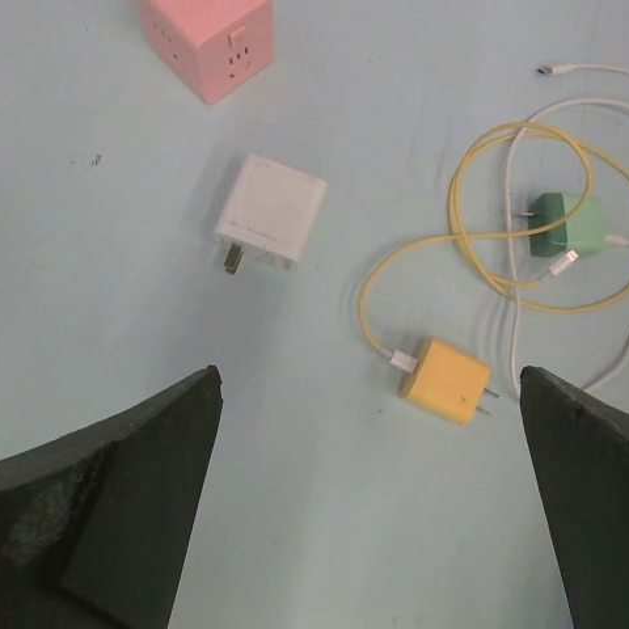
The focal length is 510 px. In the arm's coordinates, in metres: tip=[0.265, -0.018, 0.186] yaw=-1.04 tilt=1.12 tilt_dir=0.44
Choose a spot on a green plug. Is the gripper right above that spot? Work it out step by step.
Green plug: at (582, 235)
Going straight down, the gripper lands at: (322, 410)
Error right in the picture ≈ 0.171 m
Error up in the picture ≈ 0.116 m
Picture right, in the arm's axes = (cos(yaw), sin(yaw)) = (cos(-1.04), sin(-1.04)) = (0.506, -0.862)
Picture up, in the arm's axes = (-sin(yaw), cos(yaw)) = (0.862, 0.506)
Move = error right * picture right + error up * picture up = 0.171 * (0.506, -0.862) + 0.116 * (0.862, 0.506) = (0.187, -0.089) m
New position = tip + move = (0.265, -0.018) + (0.187, -0.089) = (0.452, -0.107) m
Distance to move = sqrt(0.187^2 + (-0.089)^2) = 0.207 m
Lined up (within 0.02 m)? 0.207 >= 0.02, so no
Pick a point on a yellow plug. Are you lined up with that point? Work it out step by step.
Yellow plug: at (447, 383)
Going straight down, the gripper lands at: (322, 410)
Error right in the picture ≈ 0.072 m
Error up in the picture ≈ 0.016 m
Picture right, in the arm's axes = (cos(yaw), sin(yaw)) = (cos(-1.04), sin(-1.04)) = (0.506, -0.862)
Picture up, in the arm's axes = (-sin(yaw), cos(yaw)) = (0.862, 0.506)
Move = error right * picture right + error up * picture up = 0.072 * (0.506, -0.862) + 0.016 * (0.862, 0.506) = (0.050, -0.054) m
New position = tip + move = (0.265, -0.018) + (0.050, -0.054) = (0.315, -0.072) m
Distance to move = sqrt(0.050^2 + (-0.054)^2) = 0.074 m
Lined up (within 0.02 m)? 0.074 >= 0.02, so no
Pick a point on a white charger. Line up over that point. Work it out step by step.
White charger: at (273, 206)
Going straight down, the gripper lands at: (322, 410)
Error right in the picture ≈ -0.035 m
Error up in the picture ≈ 0.119 m
Picture right, in the arm's axes = (cos(yaw), sin(yaw)) = (cos(-1.04), sin(-1.04)) = (0.506, -0.862)
Picture up, in the arm's axes = (-sin(yaw), cos(yaw)) = (0.862, 0.506)
Move = error right * picture right + error up * picture up = -0.035 * (0.506, -0.862) + 0.119 * (0.862, 0.506) = (0.085, 0.090) m
New position = tip + move = (0.265, -0.018) + (0.085, 0.090) = (0.350, 0.072) m
Distance to move = sqrt(0.085^2 + 0.090^2) = 0.124 m
Lined up to begin with (within 0.02 m)? 0.124 >= 0.02, so no
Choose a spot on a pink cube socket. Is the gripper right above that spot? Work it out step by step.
Pink cube socket: at (218, 42)
Going straight down, the gripper lands at: (322, 410)
Error right in the picture ≈ -0.070 m
Error up in the picture ≈ 0.209 m
Picture right, in the arm's axes = (cos(yaw), sin(yaw)) = (cos(-1.04), sin(-1.04)) = (0.506, -0.862)
Picture up, in the arm's axes = (-sin(yaw), cos(yaw)) = (0.862, 0.506)
Move = error right * picture right + error up * picture up = -0.070 * (0.506, -0.862) + 0.209 * (0.862, 0.506) = (0.145, 0.166) m
New position = tip + move = (0.265, -0.018) + (0.145, 0.166) = (0.410, 0.148) m
Distance to move = sqrt(0.145^2 + 0.166^2) = 0.220 m
Lined up (within 0.02 m)? 0.220 >= 0.02, so no
